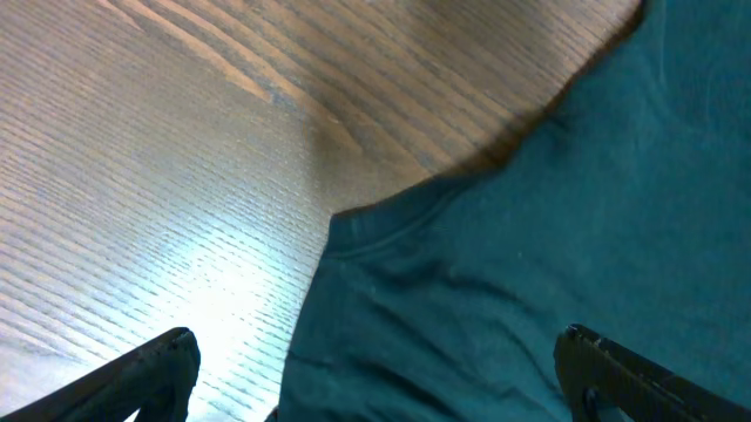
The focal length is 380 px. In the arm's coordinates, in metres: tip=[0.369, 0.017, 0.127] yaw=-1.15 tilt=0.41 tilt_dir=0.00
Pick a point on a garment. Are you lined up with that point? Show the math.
Garment: pixel (593, 236)
Going straight down, the gripper lands at: (337, 247)
Gap right in the image ≈ 0.171 m
Gap up in the image ≈ 0.005 m
Image right, in the arm's axes = (cos(yaw), sin(yaw)) = (cos(-1.15), sin(-1.15)) = (0.408, -0.913)
Image up, in the arm's axes = (-sin(yaw), cos(yaw)) = (0.913, 0.408)
Move = gap right × image right + gap up × image up = 0.171 × (0.408, -0.913) + 0.005 × (0.913, 0.408) = (0.074, -0.154) m
Goal = tip + move = (0.369, 0.017) + (0.074, -0.154) = (0.443, -0.137) m
Length of the move = √(0.074² + (-0.154)²) = 0.171 m
Lined up (within 0.02 m)? 0.171 ≥ 0.02, so no
